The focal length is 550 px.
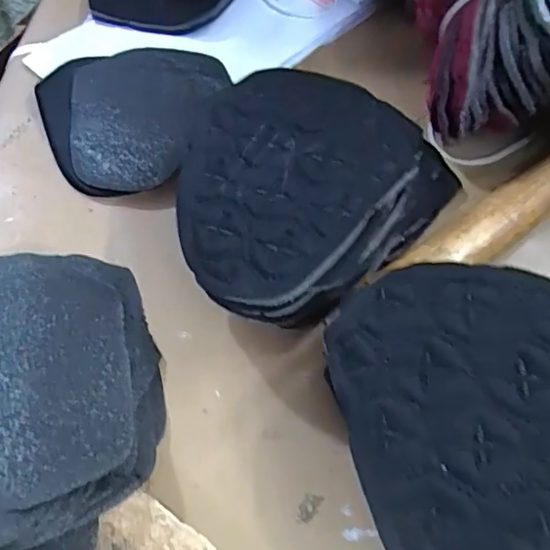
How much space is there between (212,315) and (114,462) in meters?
0.09

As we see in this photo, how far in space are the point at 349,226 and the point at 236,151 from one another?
6.0cm

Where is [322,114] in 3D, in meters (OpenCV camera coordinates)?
(0.019, -0.071, 0.242)

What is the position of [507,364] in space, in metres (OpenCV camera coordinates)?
(0.073, 0.028, 0.197)

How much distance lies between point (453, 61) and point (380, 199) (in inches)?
4.09

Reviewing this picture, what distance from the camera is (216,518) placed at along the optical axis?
8.48 inches

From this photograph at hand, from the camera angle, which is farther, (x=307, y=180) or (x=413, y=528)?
(x=307, y=180)

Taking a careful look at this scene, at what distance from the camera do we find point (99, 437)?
20.0 cm

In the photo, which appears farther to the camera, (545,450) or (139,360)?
(139,360)

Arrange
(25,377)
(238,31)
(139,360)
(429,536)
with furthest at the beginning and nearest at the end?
(238,31) > (139,360) > (25,377) > (429,536)

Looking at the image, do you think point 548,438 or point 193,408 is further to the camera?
point 193,408

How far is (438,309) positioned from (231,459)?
0.10 meters

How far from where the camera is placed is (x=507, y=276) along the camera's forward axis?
0.21 meters

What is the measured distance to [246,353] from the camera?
25.3cm

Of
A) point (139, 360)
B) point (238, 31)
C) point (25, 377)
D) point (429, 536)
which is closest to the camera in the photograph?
point (429, 536)

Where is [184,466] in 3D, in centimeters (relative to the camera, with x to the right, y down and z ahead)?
(-3.8, 7.6, 22.3)

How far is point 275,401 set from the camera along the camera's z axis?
9.71 inches

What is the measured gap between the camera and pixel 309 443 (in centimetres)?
24.0

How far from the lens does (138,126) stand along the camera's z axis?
11.65 inches

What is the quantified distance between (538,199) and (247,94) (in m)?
0.15

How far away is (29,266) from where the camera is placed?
0.25 meters

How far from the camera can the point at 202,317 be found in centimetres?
26.0

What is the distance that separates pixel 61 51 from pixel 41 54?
0.01 metres
